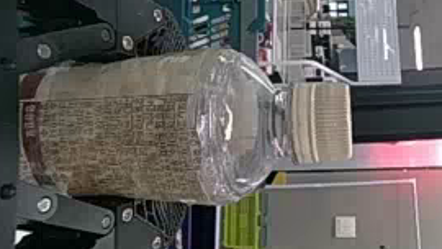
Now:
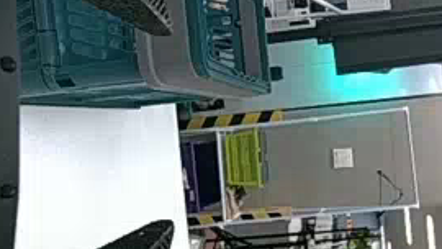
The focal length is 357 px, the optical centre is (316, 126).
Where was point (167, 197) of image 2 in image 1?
out of view
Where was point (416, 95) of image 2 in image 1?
[425, 167]
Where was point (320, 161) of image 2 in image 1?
[321, 228]
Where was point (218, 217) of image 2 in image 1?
out of view
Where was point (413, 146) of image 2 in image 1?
[419, 220]
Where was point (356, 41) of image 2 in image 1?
[365, 113]
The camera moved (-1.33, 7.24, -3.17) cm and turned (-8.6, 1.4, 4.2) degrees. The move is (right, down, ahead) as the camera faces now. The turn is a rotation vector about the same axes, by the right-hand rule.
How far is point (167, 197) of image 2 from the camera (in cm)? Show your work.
In image 1: out of view, so can't triangulate
Estimated depth ≈ 72.9 cm
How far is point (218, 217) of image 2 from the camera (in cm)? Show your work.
In image 1: out of view, so can't triangulate
Estimated depth ≈ 221.8 cm
